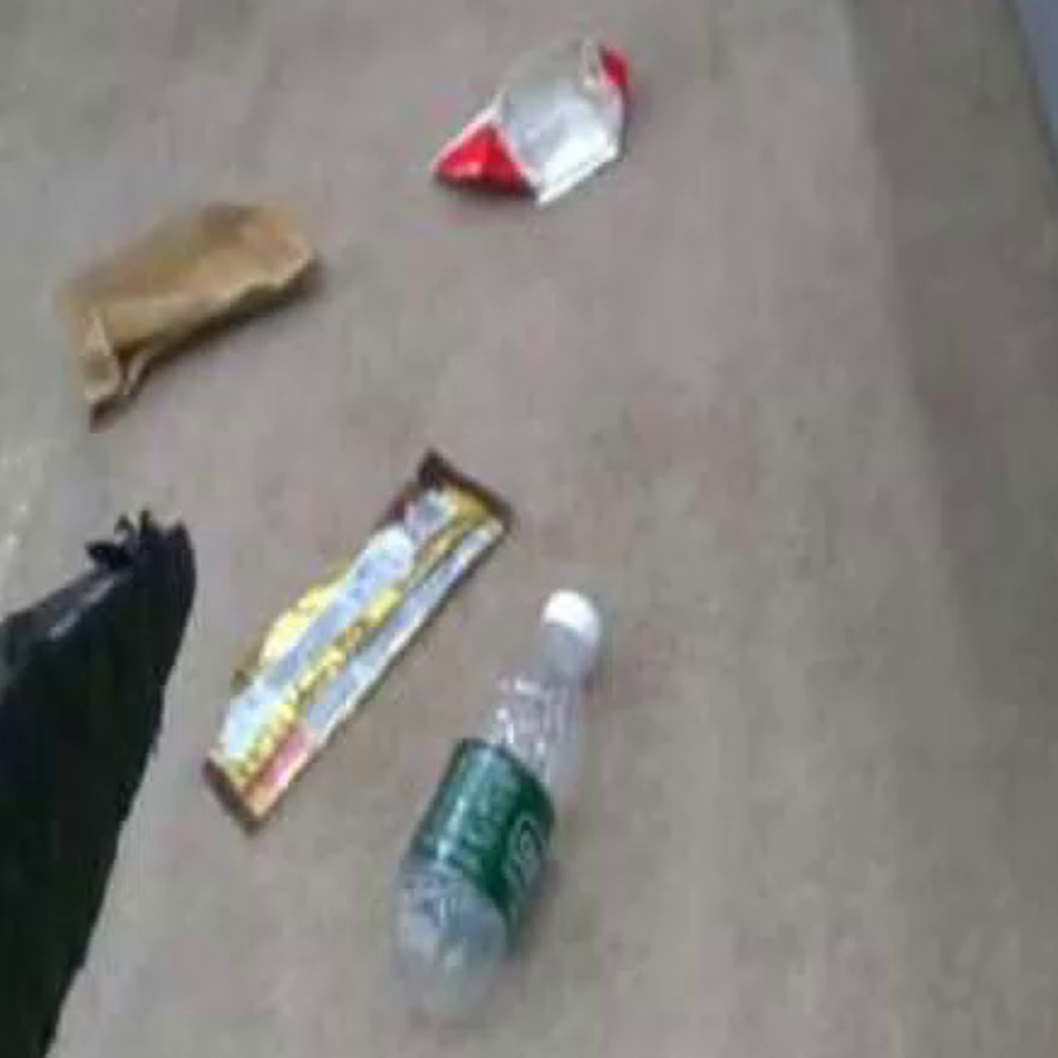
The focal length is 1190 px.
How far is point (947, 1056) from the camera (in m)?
0.523
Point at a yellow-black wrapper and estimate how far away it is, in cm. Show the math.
Position in the image: (349, 645)
Endpoints: (298, 597), (388, 674)
Size in the image = √((388 - 298)² + (674 - 597)²) = 118 px
Physical size ≈ 7.3 cm
Distance = focal length × physical size / size in the image = 1190 × 7.3 / 118 = 73.6 cm
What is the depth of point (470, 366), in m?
0.801
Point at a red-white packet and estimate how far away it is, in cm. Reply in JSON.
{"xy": [536, 122], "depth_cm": 88.4}
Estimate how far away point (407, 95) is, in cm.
98.5
